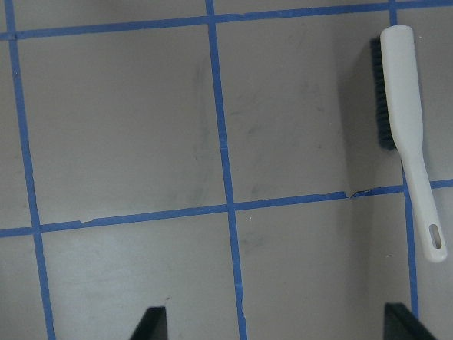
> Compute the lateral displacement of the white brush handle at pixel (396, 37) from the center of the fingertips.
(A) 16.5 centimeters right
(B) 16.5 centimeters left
(A) 16.5 centimeters right
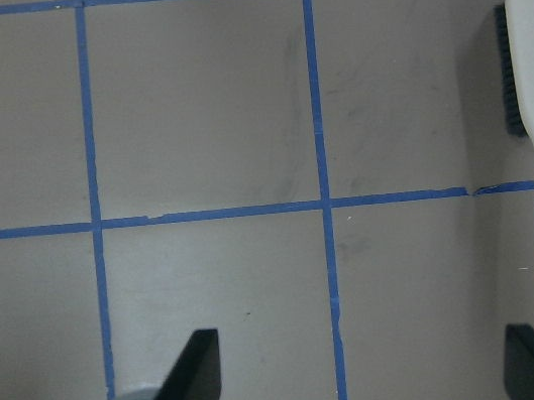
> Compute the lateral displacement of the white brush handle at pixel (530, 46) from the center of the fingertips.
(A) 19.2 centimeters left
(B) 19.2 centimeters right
(B) 19.2 centimeters right
